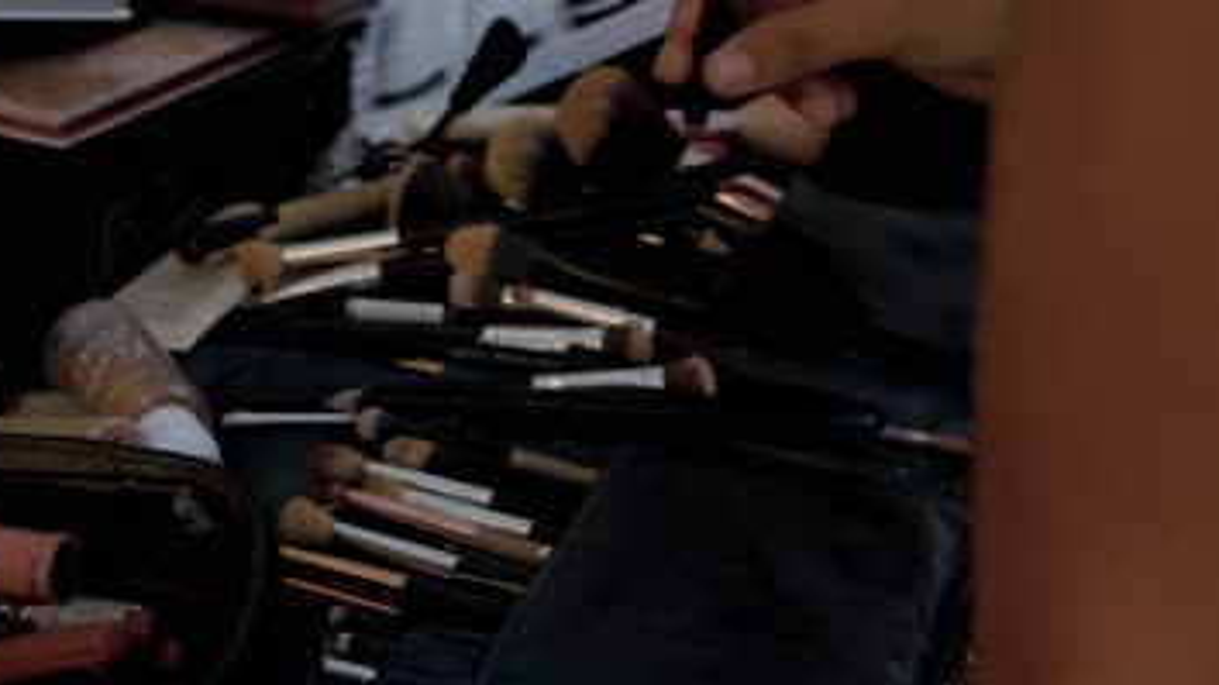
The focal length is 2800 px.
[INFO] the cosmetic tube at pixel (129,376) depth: 853mm
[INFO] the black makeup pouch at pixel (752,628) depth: 748mm
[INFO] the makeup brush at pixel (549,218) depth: 941mm
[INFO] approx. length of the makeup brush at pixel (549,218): 165mm
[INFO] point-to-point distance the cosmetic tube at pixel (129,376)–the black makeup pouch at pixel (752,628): 220mm
